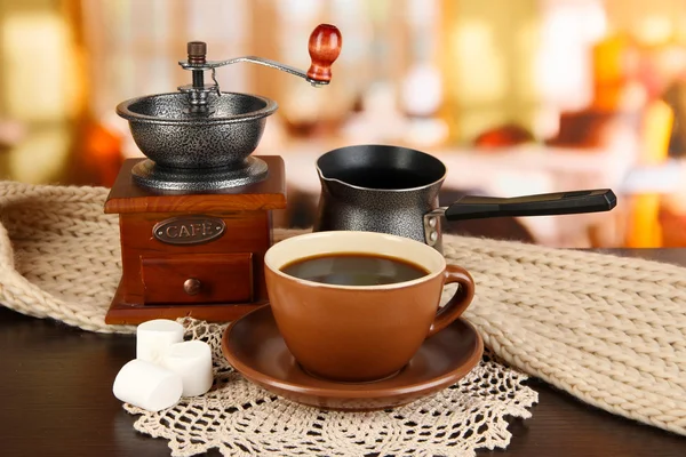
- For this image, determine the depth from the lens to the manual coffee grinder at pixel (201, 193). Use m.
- Estimated at 0.958 m.
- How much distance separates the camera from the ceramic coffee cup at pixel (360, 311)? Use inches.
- About 32.5 in from the camera.
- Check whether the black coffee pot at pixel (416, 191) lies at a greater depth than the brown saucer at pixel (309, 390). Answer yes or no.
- Yes.
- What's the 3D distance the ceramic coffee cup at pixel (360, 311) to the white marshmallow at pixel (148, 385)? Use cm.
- I'd say 13.7 cm.
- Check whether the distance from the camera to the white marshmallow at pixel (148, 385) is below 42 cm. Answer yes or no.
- No.
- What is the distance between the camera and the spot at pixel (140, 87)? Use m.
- About 1.211 m.
